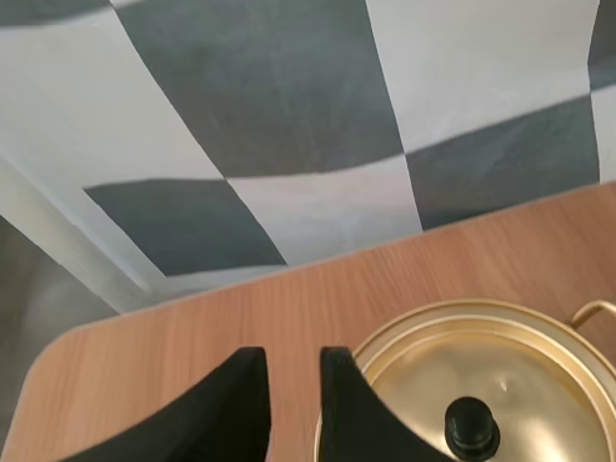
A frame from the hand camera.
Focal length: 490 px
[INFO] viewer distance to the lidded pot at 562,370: 0.256 m
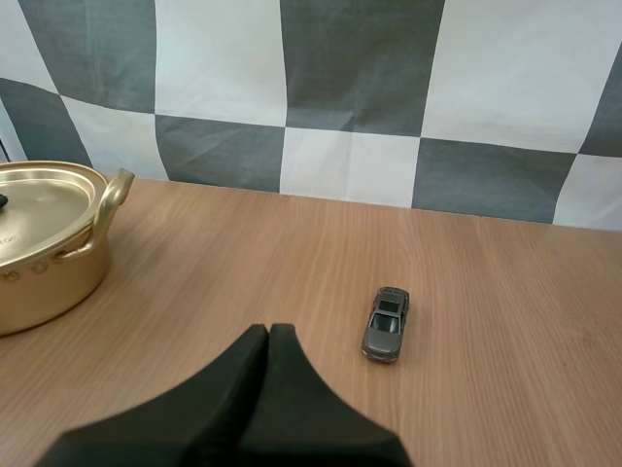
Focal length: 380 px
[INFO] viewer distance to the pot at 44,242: 0.245 m
